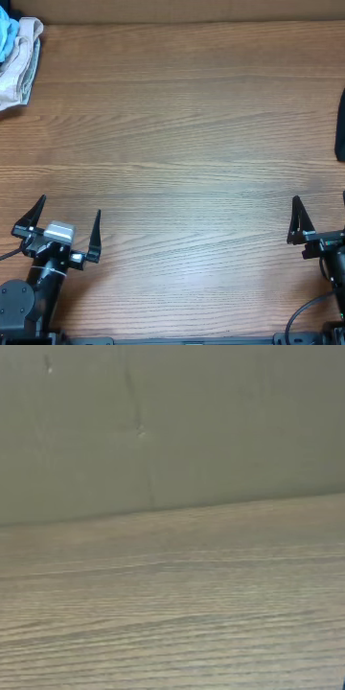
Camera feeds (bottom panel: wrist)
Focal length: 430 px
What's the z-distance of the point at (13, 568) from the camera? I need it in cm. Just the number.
54.7
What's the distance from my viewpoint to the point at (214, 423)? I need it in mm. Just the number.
573
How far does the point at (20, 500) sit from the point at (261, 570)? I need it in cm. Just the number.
39.7
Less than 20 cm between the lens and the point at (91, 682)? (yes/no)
No
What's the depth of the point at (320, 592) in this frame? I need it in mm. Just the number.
414
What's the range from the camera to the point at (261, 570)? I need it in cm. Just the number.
46.1
